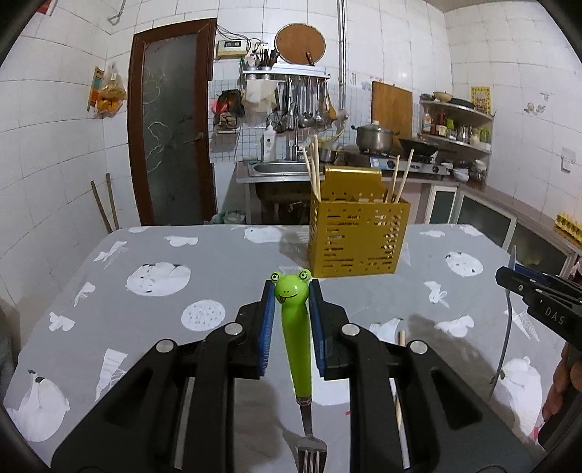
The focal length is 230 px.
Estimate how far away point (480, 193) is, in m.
1.111
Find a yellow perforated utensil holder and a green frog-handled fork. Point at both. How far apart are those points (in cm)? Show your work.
Yellow perforated utensil holder: pixel (356, 232), depth ≈ 32.9 cm
Green frog-handled fork: pixel (291, 289), depth ≈ 11.1 cm
Difference in the image plane ≈ 10.2 cm
Depth difference = 32.9 − 11.1 = 21.8 cm
Straight-line distance = √(difference in the image plane² + depth difference²) = √(10.2² + 21.8²) = 24.1 cm
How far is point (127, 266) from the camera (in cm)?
33.9
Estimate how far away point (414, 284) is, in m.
0.334
